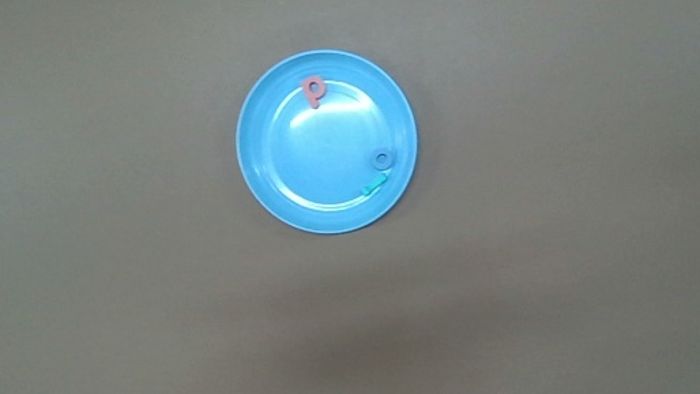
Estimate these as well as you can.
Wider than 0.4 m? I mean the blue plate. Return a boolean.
false
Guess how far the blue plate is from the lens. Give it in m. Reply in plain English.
Roughly 0.593 m.
